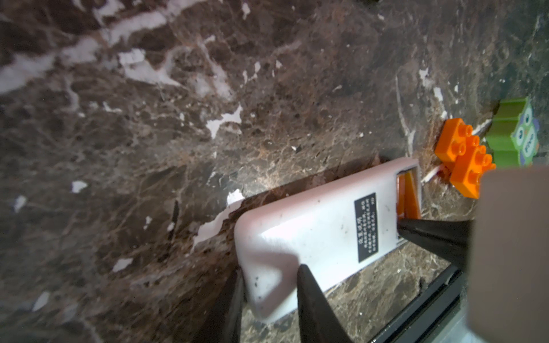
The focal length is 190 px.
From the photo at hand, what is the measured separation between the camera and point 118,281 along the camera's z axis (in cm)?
8.0

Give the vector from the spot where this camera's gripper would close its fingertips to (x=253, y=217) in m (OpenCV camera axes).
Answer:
(-0.006, -0.028, -0.006)

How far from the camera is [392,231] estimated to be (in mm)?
122

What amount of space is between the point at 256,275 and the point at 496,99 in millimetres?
295

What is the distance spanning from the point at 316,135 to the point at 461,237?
3.36 inches

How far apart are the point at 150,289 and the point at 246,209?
5.3 cm

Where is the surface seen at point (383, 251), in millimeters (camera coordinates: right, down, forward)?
(72, 51, 121)

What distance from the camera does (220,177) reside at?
93mm

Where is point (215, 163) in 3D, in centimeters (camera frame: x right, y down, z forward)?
(-2.5, -0.1, 9.2)

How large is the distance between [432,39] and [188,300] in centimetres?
23.4

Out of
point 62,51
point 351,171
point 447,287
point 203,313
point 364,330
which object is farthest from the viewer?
point 447,287

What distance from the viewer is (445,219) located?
182mm

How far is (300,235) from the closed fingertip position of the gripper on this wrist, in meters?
0.025

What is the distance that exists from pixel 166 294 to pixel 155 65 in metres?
0.094

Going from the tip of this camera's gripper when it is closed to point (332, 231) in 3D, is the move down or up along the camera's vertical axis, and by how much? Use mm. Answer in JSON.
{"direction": "up", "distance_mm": 18}

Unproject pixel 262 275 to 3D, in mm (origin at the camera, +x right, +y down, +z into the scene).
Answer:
(-3, 47, 88)

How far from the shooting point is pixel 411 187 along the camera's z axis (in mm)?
128

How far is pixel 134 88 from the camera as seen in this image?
3.02 inches

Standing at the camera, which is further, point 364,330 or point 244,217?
point 364,330

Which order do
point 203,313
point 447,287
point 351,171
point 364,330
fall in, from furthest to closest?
point 447,287
point 364,330
point 351,171
point 203,313

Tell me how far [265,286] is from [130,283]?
58mm

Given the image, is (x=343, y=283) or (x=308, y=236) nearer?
(x=308, y=236)

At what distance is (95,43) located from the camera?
71mm

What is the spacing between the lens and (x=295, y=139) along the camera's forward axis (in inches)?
4.27

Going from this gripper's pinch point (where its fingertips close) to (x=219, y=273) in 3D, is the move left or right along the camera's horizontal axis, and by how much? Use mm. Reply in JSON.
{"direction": "left", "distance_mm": 24}

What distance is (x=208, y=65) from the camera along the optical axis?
0.285 feet
